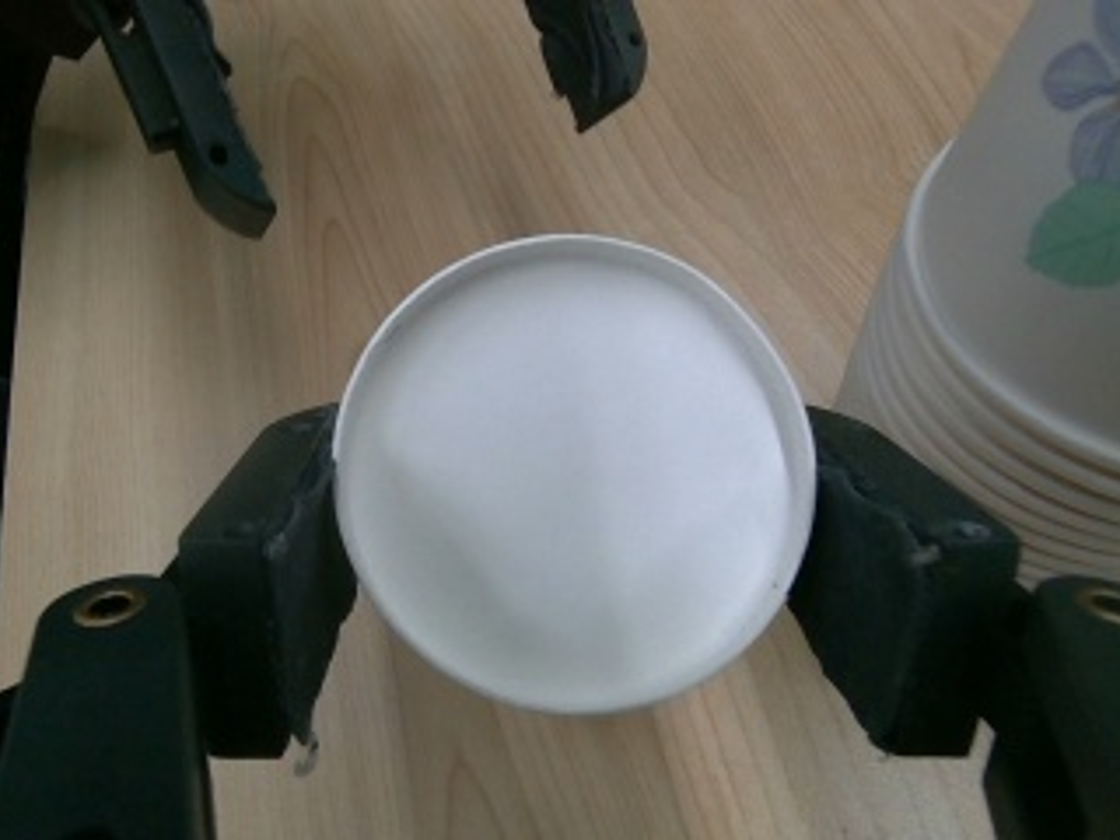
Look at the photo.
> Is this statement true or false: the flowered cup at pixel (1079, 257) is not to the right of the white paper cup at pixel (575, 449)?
false
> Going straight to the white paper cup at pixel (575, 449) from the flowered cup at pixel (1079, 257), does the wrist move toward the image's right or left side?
left
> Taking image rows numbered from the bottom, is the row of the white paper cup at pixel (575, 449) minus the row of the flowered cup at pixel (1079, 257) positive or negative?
negative
